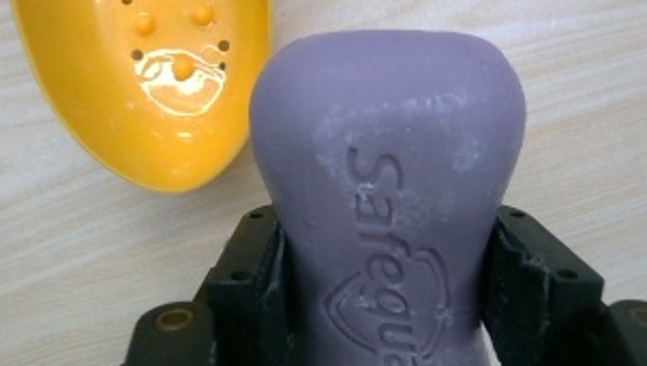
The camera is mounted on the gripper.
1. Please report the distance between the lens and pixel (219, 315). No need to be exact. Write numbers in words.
seven centimetres
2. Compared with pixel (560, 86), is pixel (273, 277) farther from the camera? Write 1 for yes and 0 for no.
0
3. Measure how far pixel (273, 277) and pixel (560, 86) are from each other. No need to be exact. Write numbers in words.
eighteen centimetres
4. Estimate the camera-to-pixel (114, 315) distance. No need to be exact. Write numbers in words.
twenty centimetres
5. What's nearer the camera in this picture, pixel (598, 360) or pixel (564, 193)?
pixel (598, 360)
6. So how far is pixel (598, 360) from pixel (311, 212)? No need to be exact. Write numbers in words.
five centimetres
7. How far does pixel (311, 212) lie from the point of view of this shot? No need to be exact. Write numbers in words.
eight centimetres
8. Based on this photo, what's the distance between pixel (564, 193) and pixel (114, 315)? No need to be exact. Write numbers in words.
twenty centimetres
